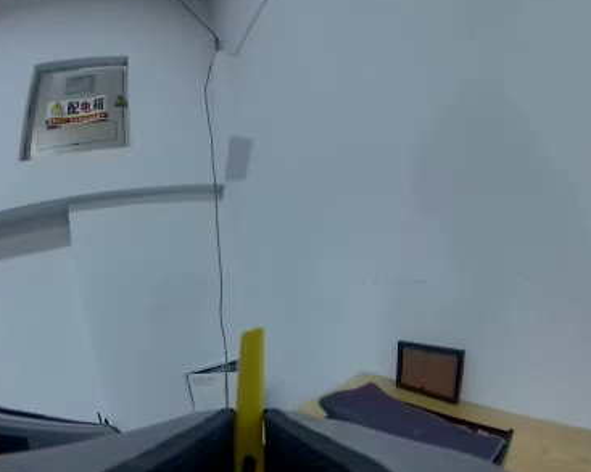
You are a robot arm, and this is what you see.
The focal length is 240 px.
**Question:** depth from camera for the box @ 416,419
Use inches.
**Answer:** The box @ 416,419 has a depth from the camera of 10.7 in.

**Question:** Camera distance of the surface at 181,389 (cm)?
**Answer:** The distance from the camera to the surface at 181,389 is 79.7 cm.

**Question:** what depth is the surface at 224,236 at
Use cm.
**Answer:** Measured from the camera, the surface at 224,236 is 106.1 cm away.

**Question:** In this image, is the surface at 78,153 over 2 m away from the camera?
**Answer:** Nope

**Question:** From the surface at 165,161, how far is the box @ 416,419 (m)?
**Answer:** From the surface at 165,161 to the box @ 416,419 it is 1.120 m.

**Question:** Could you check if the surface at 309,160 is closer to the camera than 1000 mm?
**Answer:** Yep

